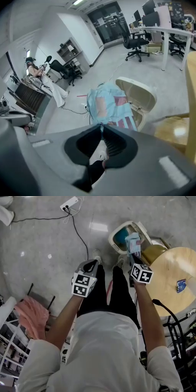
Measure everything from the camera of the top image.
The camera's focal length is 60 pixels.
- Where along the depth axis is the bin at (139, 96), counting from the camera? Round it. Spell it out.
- twenty centimetres
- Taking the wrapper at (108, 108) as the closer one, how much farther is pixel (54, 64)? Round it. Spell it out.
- one hundred nineteen centimetres
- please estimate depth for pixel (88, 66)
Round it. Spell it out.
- two hundred three centimetres
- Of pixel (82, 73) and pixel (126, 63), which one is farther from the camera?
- pixel (82, 73)
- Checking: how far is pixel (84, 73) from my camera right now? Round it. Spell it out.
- two hundred seven centimetres
